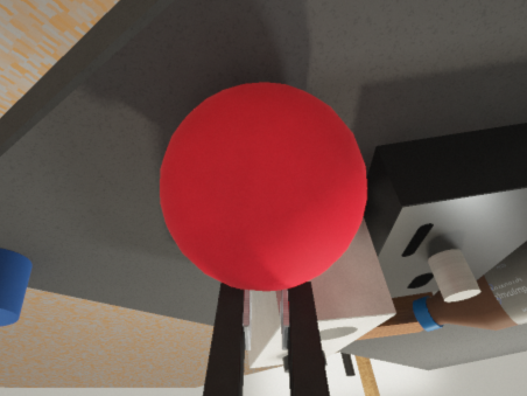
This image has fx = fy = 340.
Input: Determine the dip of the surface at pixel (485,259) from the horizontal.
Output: 0 deg
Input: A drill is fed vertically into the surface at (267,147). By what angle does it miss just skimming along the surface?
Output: 17 deg
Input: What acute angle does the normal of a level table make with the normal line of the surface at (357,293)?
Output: 90 deg
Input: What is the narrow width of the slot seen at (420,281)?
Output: 14 millimeters
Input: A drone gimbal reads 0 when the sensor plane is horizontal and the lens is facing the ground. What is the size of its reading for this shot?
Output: 55 deg
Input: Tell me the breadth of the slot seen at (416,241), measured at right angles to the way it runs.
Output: 7 millimeters
